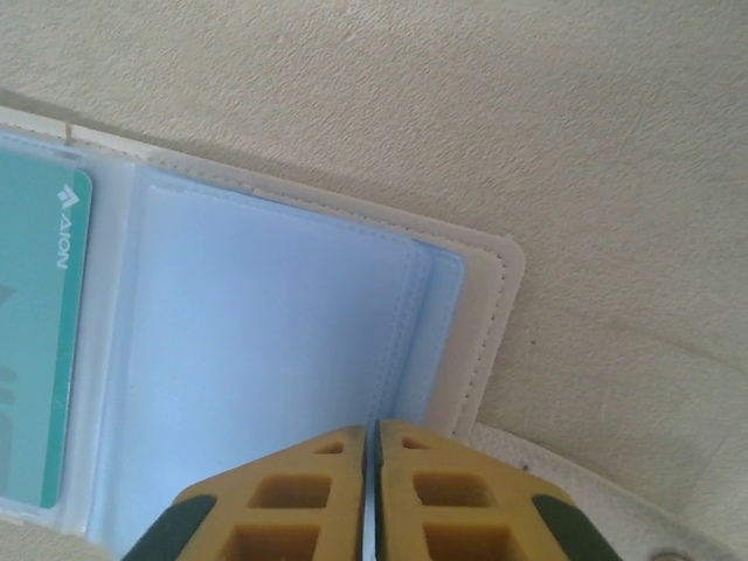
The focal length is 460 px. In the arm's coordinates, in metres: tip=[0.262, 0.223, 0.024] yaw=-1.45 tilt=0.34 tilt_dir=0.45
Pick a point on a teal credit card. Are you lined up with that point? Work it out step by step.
Teal credit card: at (44, 195)
Where the gripper would land: (379, 421)
Error right in the picture ≈ -0.074 m
Error up in the picture ≈ 0.050 m
Picture right, in the arm's axes = (cos(yaw), sin(yaw)) = (cos(-1.45), sin(-1.45)) = (0.121, -0.993)
Picture up, in the arm's axes = (-sin(yaw), cos(yaw)) = (0.993, 0.121)
Move = error right × picture right + error up × picture up = -0.074 × (0.121, -0.993) + 0.050 × (0.993, 0.121) = (0.041, 0.080) m
Goal = tip + move = (0.262, 0.223) + (0.041, 0.080) = (0.303, 0.303) m
Distance to move = √(0.041² + 0.080²) = 0.090 m
Lined up (within 0.02 m)? 0.090 ≥ 0.02, so no
